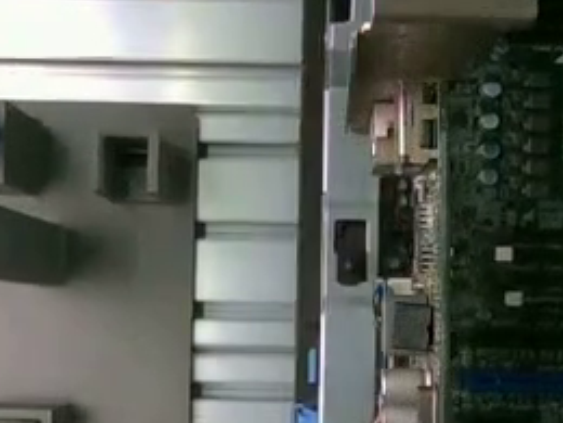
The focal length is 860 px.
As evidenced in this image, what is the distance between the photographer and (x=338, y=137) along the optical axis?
25.9 centimetres

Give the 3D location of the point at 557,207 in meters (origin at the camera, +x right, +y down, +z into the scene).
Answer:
(0.131, -0.002, 0.397)

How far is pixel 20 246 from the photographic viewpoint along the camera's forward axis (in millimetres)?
364

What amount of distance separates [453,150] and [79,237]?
0.187 m

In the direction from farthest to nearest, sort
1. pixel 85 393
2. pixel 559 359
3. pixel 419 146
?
1. pixel 85 393
2. pixel 559 359
3. pixel 419 146

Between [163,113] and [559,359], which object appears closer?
[559,359]

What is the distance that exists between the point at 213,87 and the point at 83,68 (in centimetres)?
6.6

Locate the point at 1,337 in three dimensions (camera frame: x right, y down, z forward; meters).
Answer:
(-0.137, 0.062, 0.426)

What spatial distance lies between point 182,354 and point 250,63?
0.483 ft

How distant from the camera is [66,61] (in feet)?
1.463

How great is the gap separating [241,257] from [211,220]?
0.024 meters

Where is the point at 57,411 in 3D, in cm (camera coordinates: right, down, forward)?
(-10.5, 9.4, 40.2)

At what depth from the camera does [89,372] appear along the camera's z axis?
421 millimetres

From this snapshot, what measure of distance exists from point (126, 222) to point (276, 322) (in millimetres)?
88

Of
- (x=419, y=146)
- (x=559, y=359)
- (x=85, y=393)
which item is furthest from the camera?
(x=85, y=393)

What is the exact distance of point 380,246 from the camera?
257 millimetres

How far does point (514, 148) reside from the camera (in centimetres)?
40.2

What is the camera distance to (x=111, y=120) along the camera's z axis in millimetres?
437

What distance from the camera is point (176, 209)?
0.428 m

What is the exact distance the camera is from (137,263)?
0.426m

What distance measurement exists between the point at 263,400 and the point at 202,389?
3.1 cm

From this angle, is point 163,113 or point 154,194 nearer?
point 154,194

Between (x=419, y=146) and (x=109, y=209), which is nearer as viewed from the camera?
(x=419, y=146)
